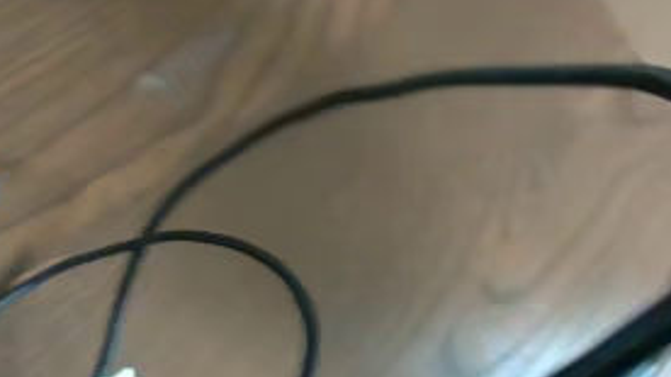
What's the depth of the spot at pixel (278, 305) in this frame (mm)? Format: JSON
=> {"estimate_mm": 422}
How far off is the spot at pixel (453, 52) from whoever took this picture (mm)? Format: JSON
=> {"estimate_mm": 630}
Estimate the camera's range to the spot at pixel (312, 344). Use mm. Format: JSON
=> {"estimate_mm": 428}
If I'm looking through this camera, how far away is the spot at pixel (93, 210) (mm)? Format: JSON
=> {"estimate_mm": 363}
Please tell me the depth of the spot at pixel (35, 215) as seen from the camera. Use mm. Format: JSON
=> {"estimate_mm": 341}
